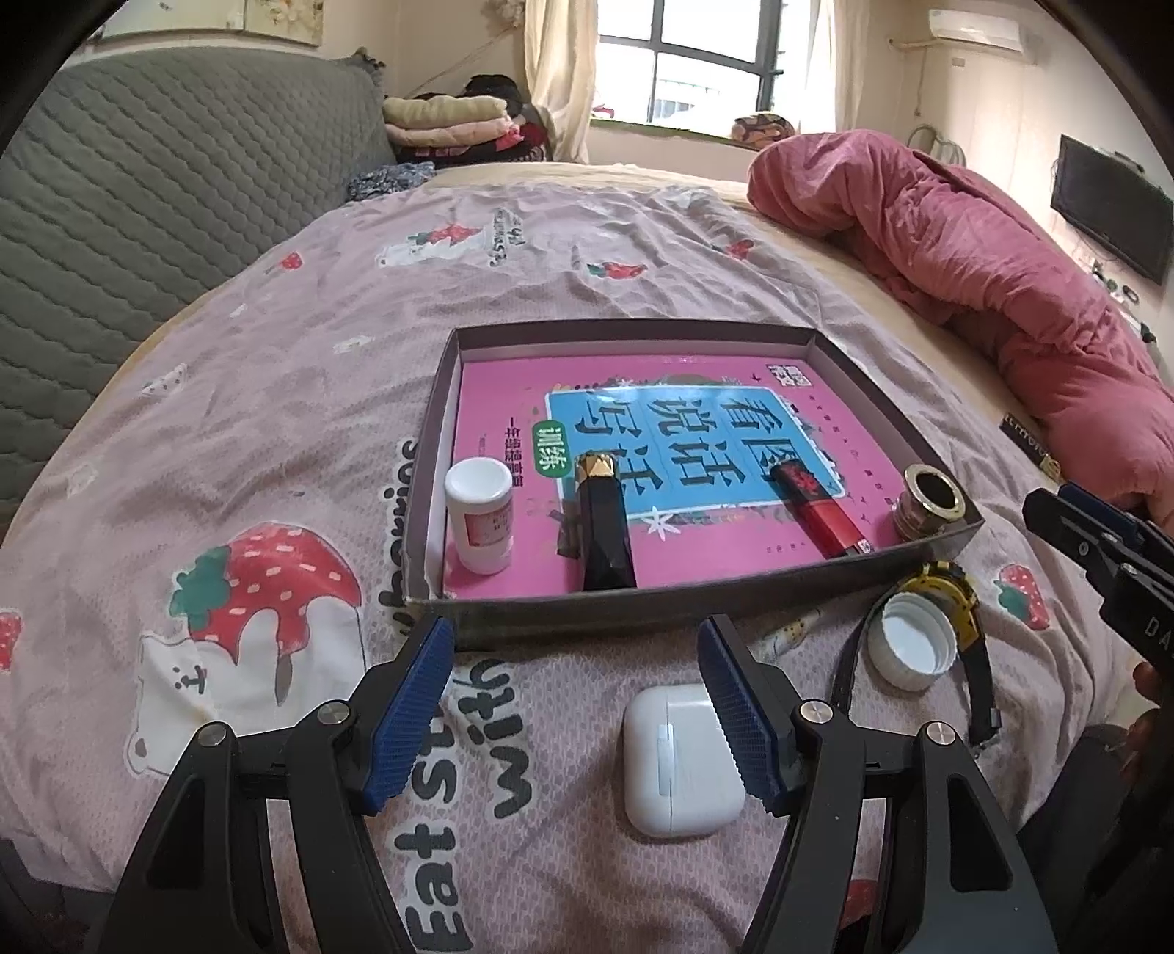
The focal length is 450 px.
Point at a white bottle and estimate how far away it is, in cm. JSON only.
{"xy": [478, 485], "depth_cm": 17.1}
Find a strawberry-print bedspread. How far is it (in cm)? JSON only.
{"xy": [205, 551], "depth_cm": 18.4}
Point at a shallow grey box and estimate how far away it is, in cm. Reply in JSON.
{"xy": [486, 624], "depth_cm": 16.5}
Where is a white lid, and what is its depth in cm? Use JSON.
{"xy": [910, 637], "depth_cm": 18.1}
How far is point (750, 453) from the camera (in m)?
0.261
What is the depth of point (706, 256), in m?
0.566
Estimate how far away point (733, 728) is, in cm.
8.7
